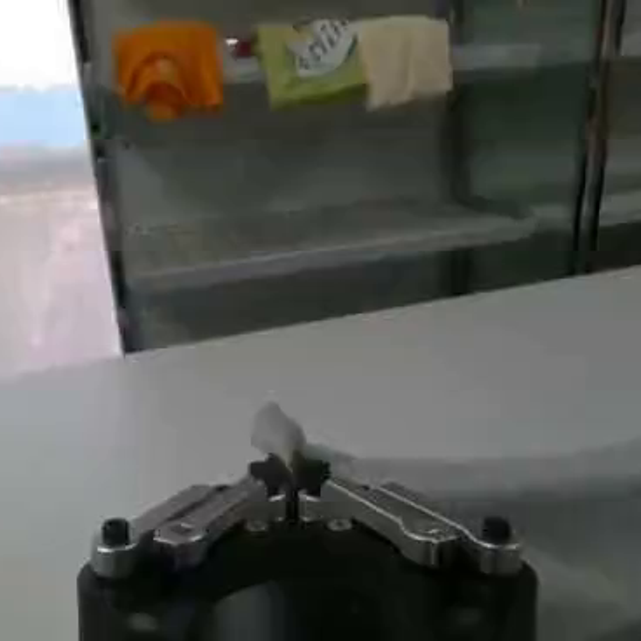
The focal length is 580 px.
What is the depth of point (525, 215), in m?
1.33
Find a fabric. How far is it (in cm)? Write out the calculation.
Location: (168, 53)
Opposite edges: (117, 74), (221, 68)
Size in pixels = √((221 − 117)² + (74 − 68)²) = 104 px
Real size ≈ 18.0 cm
Distance = focal length × real size ÷ size in pixels = 580 × 18.0 ÷ 104 = 100.4 cm
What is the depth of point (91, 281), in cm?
164.5
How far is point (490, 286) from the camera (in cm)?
155.5
